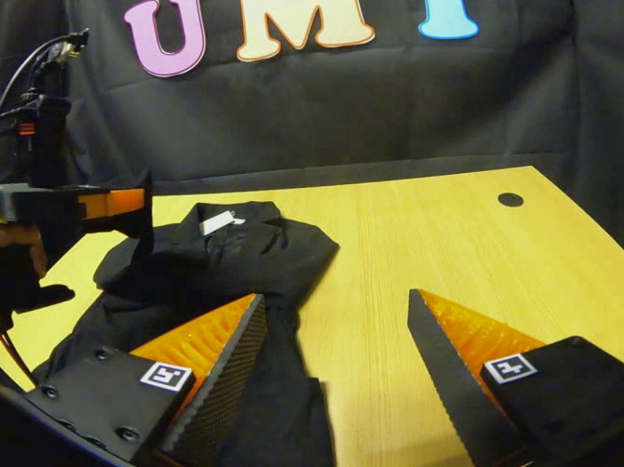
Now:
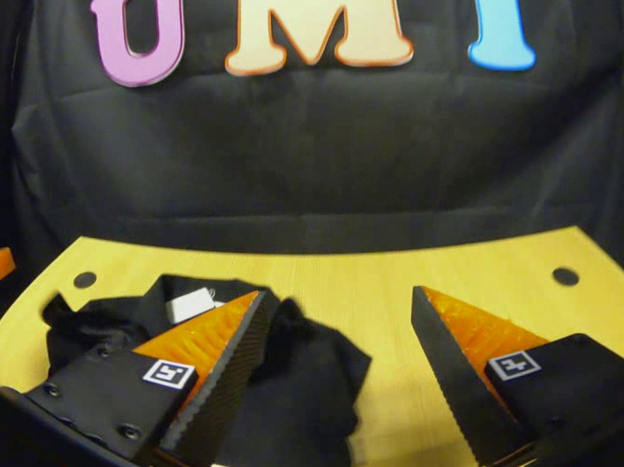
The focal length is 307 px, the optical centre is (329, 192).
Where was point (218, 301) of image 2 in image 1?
[238, 217]
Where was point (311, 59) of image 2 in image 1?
[298, 45]
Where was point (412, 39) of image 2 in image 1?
[372, 24]
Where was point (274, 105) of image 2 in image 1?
[275, 82]
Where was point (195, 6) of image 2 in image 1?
[210, 13]
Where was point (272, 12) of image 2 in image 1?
[267, 15]
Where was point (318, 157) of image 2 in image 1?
[312, 119]
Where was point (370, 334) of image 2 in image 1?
[340, 224]
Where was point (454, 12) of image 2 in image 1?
out of view
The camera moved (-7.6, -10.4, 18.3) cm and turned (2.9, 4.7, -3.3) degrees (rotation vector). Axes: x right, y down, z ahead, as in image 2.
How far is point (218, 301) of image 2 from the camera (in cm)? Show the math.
Match in image 1: (238, 217)
Lens distortion: too large to triangulate
Depth ≈ 39.4 cm
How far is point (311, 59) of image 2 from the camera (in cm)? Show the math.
Match in image 1: (298, 45)
Lens distortion: too large to triangulate
Depth ≈ 52.2 cm
